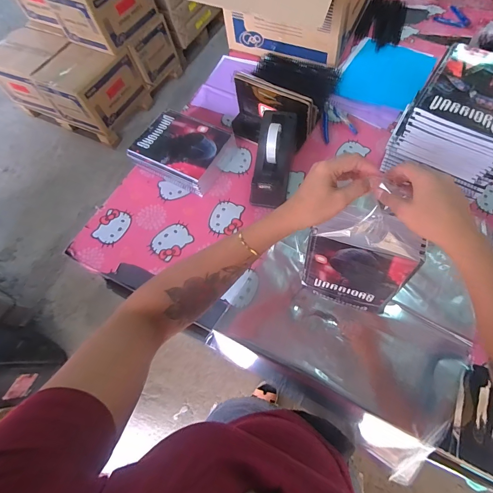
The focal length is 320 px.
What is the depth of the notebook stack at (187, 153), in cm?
76.1
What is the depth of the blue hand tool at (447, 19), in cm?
102.3
